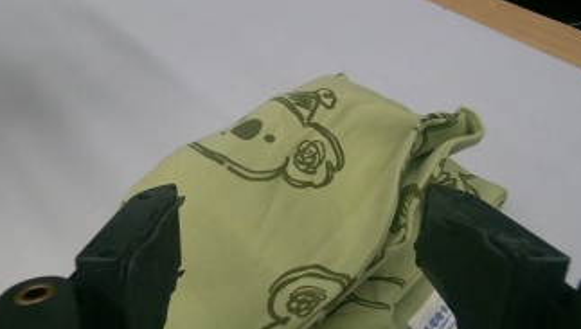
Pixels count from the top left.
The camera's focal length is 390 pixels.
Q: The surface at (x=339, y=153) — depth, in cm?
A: That's 19.4 cm.
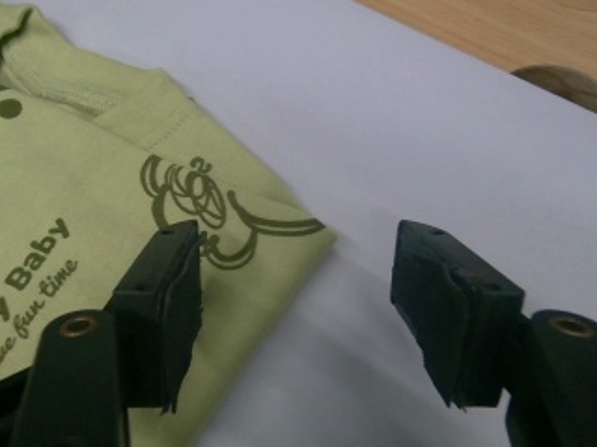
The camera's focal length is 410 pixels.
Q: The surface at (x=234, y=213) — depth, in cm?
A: That's 11.7 cm.
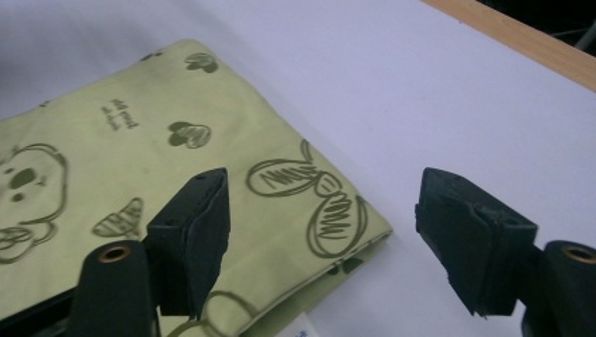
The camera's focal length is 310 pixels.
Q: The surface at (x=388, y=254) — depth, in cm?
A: That's 18.6 cm.
